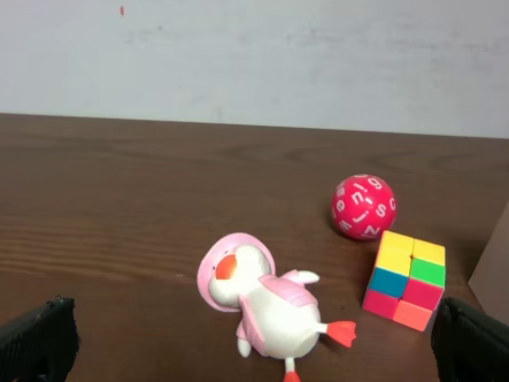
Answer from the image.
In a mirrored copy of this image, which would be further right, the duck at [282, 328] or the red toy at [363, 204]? the duck
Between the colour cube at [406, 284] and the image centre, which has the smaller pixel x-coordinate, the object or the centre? the centre
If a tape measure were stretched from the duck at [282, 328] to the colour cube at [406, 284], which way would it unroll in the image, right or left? right
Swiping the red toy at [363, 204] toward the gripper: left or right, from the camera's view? left
